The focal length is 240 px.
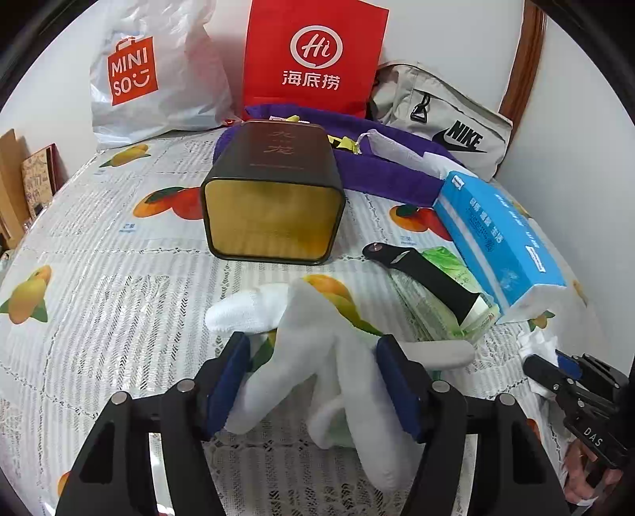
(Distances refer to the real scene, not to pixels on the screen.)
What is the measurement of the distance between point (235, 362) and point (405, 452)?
7.5 cm

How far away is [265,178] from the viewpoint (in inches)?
4.55

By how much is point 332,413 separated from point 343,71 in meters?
0.46

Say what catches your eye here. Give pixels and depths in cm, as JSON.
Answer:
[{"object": "white socks", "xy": [317, 357], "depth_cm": 10.6}]

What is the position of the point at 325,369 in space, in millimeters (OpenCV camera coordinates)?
(5, 43, 105)

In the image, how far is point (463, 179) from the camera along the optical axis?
0.20 metres

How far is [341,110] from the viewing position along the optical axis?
1.188 ft

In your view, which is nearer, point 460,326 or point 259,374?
point 259,374

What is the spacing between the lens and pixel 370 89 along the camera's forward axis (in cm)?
33.8

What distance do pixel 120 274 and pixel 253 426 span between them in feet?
0.44

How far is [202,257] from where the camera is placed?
15.5 cm

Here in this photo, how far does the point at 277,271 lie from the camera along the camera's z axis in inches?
6.25

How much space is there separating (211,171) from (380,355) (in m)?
0.13

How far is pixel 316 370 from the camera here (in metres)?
0.11

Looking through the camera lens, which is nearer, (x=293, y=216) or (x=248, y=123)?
(x=293, y=216)

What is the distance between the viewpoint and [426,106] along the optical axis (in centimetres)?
33.4

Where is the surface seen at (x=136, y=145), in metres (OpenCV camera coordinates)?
(-0.275, -0.204, 0.264)

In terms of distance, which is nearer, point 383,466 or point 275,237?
point 383,466
